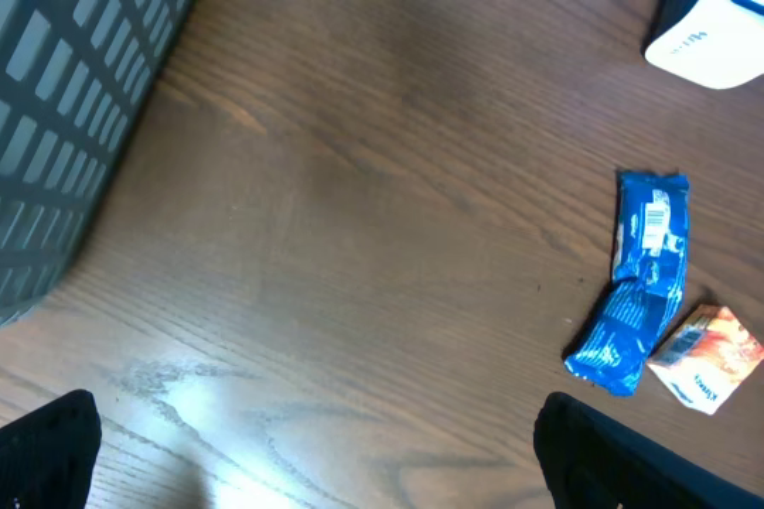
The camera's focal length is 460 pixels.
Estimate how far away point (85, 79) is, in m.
0.223
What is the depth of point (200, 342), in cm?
36.0
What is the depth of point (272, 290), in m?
0.365
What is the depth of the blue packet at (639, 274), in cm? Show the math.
Actual span ≈ 18.5 cm
Edges: (606, 388), (668, 178)
Span in the image = √((668 − 606)² + (388 − 178)²) = 219 px
Depth = focal length × actual span / span in the image = 460 × 18.5 / 219 = 38.9 cm
